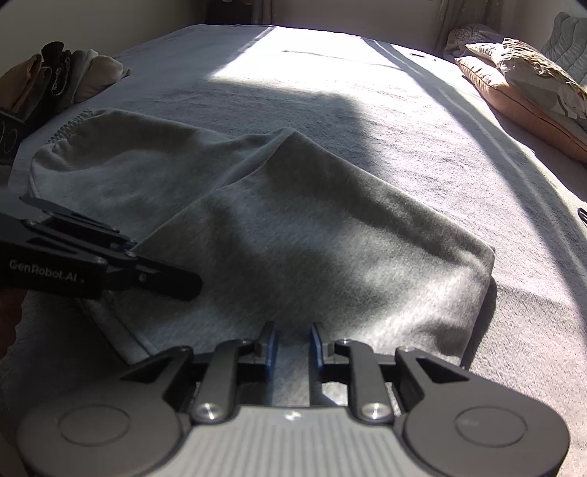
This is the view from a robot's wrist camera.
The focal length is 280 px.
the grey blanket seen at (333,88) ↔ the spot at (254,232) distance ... 41.4 cm
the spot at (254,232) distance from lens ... 18.9 cm
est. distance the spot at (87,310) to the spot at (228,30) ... 155.5 cm
